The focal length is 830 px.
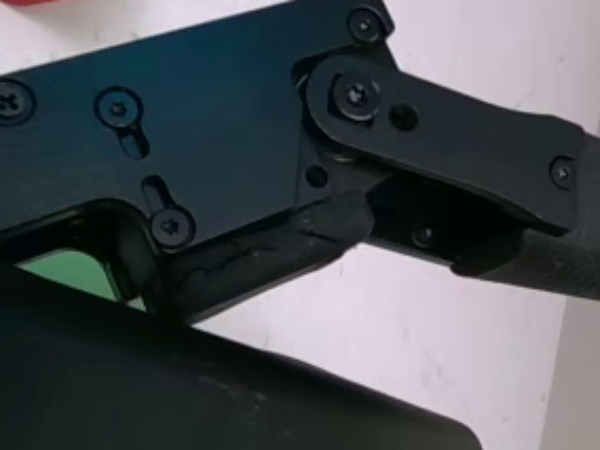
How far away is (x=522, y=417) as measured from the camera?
0.645 m

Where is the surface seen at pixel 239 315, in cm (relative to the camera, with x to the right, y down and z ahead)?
(-2.3, 3.7, 34.5)

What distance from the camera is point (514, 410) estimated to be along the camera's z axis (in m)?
0.630

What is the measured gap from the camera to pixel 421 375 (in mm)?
490

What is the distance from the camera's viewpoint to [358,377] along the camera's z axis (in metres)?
0.428

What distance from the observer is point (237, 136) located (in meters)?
0.088

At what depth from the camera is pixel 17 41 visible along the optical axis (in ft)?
0.851

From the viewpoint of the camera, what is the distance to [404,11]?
48.3 centimetres

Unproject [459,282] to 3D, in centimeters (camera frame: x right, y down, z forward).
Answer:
(10.6, 3.8, 54.0)

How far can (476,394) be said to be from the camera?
22.22 inches

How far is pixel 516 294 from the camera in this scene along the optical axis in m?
0.639

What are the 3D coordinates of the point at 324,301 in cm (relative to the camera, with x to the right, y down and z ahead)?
(1.3, 3.6, 40.0)
